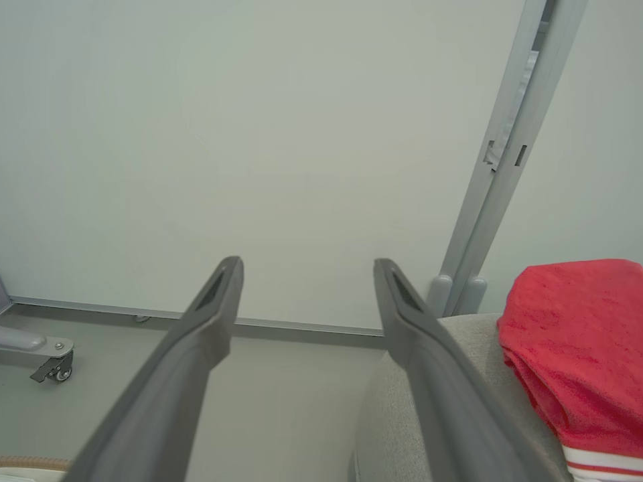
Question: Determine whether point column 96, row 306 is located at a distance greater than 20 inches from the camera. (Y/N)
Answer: Y

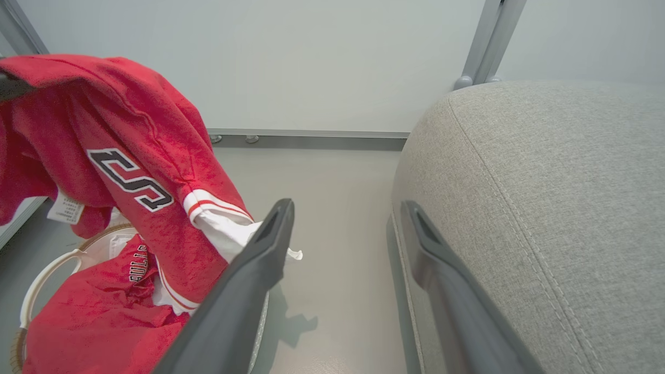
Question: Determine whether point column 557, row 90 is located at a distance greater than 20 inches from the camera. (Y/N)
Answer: N

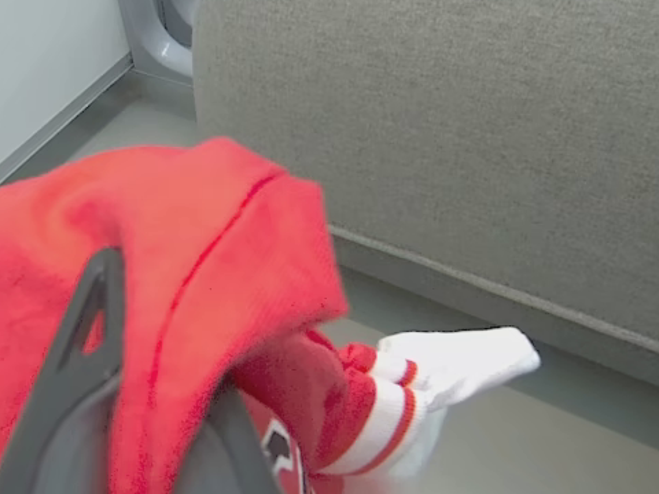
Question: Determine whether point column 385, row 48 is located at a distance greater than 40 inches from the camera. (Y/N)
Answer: N

